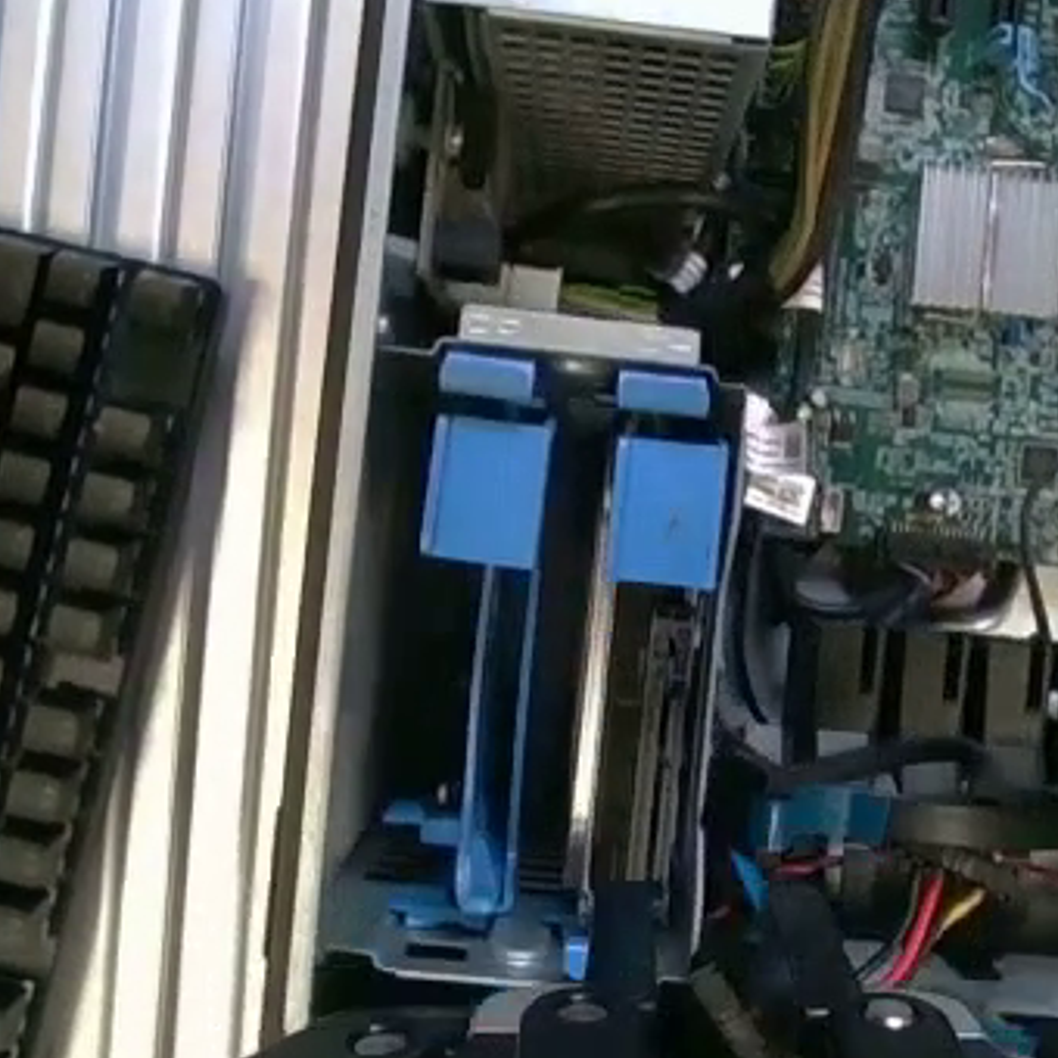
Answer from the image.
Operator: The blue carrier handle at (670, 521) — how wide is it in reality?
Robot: 21 mm
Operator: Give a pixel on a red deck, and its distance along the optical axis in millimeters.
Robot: I can't find the red deck in this picture.
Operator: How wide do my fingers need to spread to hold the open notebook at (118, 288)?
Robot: I can't tell, because I don't see any open notebook.
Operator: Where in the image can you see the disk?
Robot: (642, 720)
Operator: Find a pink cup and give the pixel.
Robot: I can't spot any pink cup.
